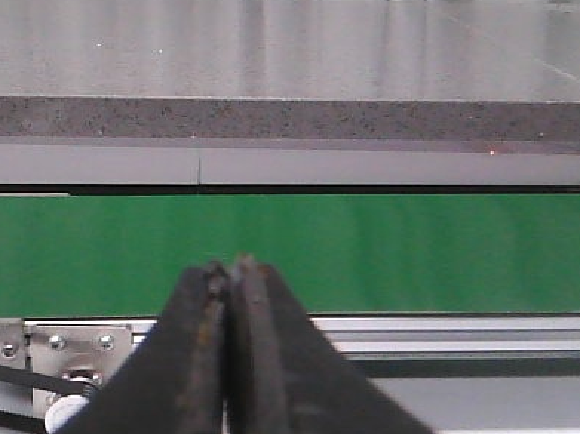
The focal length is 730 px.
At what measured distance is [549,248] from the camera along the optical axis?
1.499 feet

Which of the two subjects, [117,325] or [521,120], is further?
[521,120]

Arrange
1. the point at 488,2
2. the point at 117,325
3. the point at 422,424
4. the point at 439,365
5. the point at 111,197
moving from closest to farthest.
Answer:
the point at 422,424 < the point at 117,325 < the point at 439,365 < the point at 111,197 < the point at 488,2

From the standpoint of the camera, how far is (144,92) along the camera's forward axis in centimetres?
63.7

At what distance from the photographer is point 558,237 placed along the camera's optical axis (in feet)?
1.542

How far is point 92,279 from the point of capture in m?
0.394

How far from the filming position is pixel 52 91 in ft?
2.053

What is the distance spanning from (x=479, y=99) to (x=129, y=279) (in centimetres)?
39.8

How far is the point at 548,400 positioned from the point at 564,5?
99.9 centimetres

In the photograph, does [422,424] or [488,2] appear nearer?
[422,424]

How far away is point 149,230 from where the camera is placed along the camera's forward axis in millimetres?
452

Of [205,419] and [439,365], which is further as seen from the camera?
[439,365]

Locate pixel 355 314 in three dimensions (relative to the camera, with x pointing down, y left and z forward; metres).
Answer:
(0.049, -0.033, 0.381)

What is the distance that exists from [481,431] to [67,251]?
24.9cm

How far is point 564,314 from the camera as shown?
395 mm

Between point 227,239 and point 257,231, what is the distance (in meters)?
0.021

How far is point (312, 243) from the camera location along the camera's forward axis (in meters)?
0.447

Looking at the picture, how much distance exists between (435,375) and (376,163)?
28.2 cm

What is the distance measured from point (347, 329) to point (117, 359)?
0.382ft

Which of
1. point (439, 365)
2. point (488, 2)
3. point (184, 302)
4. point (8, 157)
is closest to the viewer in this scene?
point (184, 302)

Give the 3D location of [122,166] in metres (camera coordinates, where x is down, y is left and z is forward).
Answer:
(-0.046, 0.155, 0.661)

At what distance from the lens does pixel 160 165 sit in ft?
2.184

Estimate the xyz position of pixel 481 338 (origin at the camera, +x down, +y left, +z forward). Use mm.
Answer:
(61, -96, 390)
